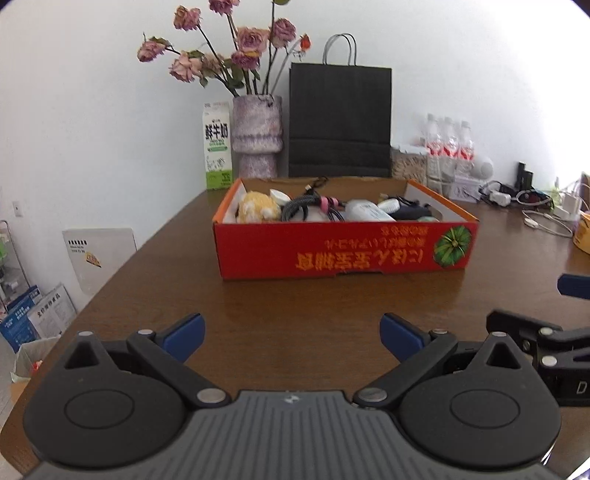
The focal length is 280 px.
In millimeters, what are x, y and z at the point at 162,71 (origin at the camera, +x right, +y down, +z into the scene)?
(-405, -543, 657)

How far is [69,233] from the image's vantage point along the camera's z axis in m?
0.90

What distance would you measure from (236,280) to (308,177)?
0.43m

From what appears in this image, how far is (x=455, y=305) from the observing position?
26.6 cm

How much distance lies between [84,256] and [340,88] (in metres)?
1.17

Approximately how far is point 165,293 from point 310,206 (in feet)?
0.74

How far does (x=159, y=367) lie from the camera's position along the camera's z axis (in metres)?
0.07

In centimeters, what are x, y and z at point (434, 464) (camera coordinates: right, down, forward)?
(2.6, 4.0, 3.4)

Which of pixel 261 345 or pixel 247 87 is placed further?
pixel 247 87

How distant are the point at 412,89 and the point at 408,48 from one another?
0.13 meters

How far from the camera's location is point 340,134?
637 millimetres

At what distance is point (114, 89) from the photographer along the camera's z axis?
670 millimetres

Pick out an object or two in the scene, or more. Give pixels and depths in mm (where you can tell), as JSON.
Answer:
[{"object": "yellow plush toy", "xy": [258, 211], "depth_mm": 333}, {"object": "black paper bag", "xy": [340, 122], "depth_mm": 625}, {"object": "milk carton", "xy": [218, 146], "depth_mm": 672}, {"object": "coiled black cable", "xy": [297, 204]}, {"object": "white bottle", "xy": [363, 211], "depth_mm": 332}, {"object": "red cardboard box", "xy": [343, 251], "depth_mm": 304}]

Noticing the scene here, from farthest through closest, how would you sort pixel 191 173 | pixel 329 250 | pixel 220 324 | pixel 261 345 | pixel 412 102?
pixel 191 173, pixel 412 102, pixel 329 250, pixel 220 324, pixel 261 345

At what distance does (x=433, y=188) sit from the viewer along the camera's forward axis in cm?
64.2

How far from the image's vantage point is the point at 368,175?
672 millimetres

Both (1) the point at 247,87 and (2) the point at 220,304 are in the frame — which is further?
(1) the point at 247,87

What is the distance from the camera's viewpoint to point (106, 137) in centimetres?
74.2
